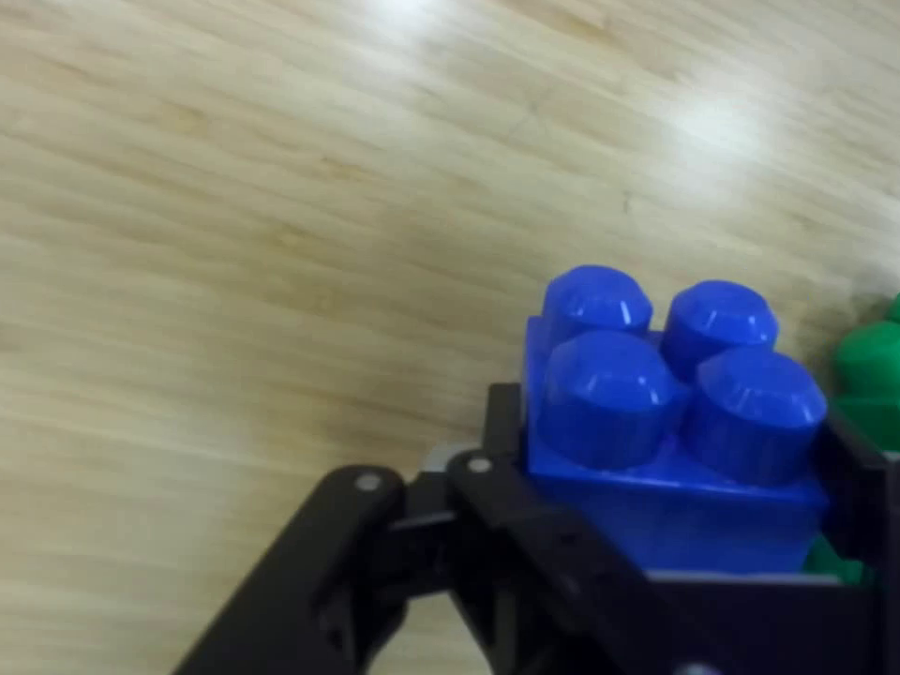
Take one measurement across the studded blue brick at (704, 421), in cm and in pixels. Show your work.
True span ≈ 5.8 cm
Edge pixels: (526, 412), (817, 427)
Span in the image = sqrt((817 - 526)^2 + (427 - 412)^2) = 291 px
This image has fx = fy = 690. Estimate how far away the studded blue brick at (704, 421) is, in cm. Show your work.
Distance from the camera = focal length * true span / span in the image = 690 * 5.8 / 291 = 13.8 cm
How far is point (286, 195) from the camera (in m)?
0.199
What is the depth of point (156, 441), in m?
0.185
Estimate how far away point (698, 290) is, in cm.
16.8
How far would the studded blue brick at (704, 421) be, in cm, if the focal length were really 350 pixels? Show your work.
Distance from the camera = focal length * true span / span in the image = 350 * 5.8 / 291 = 7.0 cm
